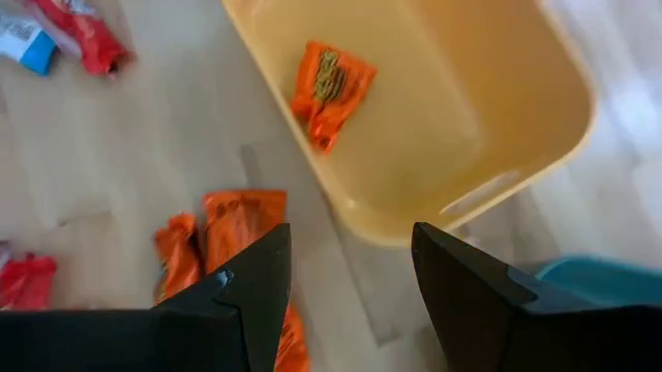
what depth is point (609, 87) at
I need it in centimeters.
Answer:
approximately 25.6 cm
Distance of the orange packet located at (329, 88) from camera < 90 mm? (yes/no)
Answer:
no
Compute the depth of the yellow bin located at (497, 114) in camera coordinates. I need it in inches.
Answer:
approximately 8.6 in
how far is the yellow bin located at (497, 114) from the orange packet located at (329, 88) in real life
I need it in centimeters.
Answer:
approximately 11.1 cm
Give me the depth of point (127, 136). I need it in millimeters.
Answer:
approximately 221 mm
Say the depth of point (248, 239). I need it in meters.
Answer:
approximately 0.202 m
